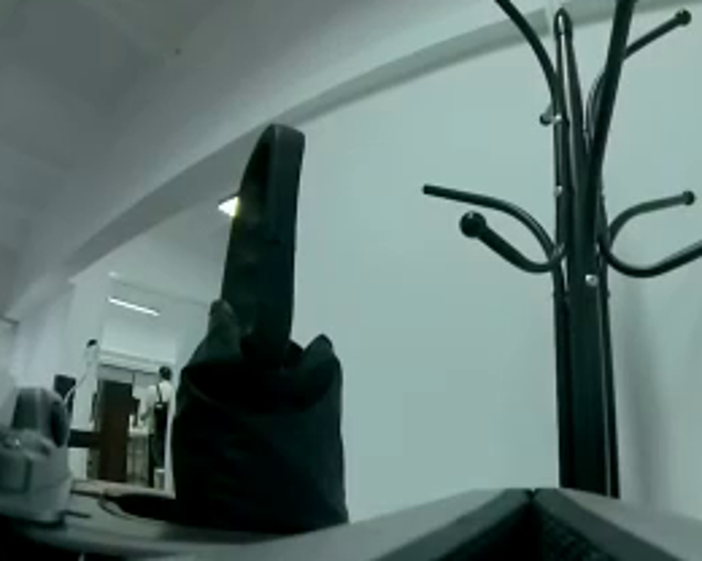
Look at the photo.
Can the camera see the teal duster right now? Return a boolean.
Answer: False
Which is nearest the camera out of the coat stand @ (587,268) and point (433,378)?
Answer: The coat stand @ (587,268).
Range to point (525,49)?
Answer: 36.3 in.
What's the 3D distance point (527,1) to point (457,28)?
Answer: 8.5 in.
